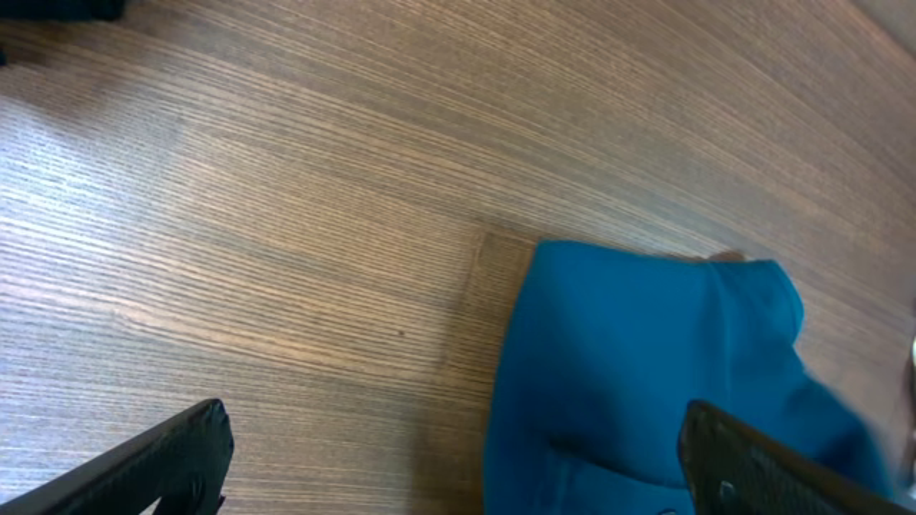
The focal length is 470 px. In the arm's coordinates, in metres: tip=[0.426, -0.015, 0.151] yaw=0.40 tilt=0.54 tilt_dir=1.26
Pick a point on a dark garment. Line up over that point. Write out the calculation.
Dark garment: at (647, 334)
Going straight down, the gripper lands at: (345, 304)
Offset right in the image: about 0.199 m
Offset up in the image: about -0.028 m
Image right, in the arm's axes = (cos(yaw), sin(yaw)) = (cos(0.40), sin(0.40)) = (0.921, 0.389)
Image up, in the arm's axes = (-sin(yaw), cos(yaw)) = (-0.389, 0.921)
Move = offset right * image right + offset up * image up = 0.199 * (0.921, 0.389) + (-0.028) * (-0.389, 0.921) = (0.194, 0.052) m
Goal = tip + move = (0.426, -0.015) + (0.194, 0.052) = (0.620, 0.037) m
Length of the move = sqrt(0.194^2 + 0.052^2) = 0.201 m
Lined up before the move (within 0.02 m)? 0.201 >= 0.02, so no
